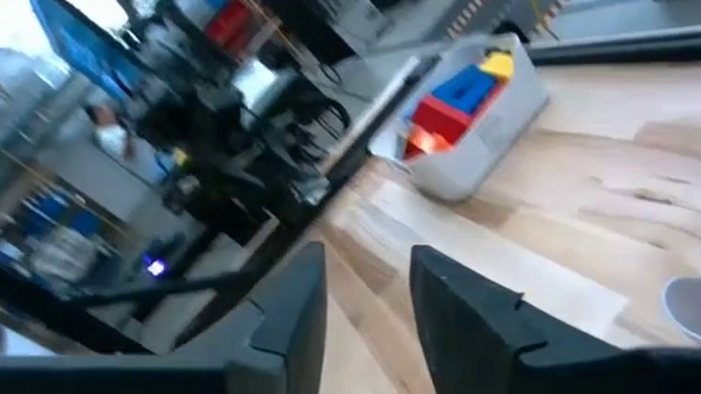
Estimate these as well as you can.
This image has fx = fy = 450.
Prompt: I'd like the distance from the camera to the surface at (543, 13).
Response: about 2.684 metres

Prompt: Tell me how far into the scene the surface at (77, 268) sits, measured from the camera.
Response: about 4.656 metres

Prompt: The surface at (647, 200) from the surface at (185, 116), distance?
Response: about 0.489 metres

Prompt: Report the point-to-point distance between the surface at (25, 238) and the surface at (543, 13).
Response: about 5.022 metres

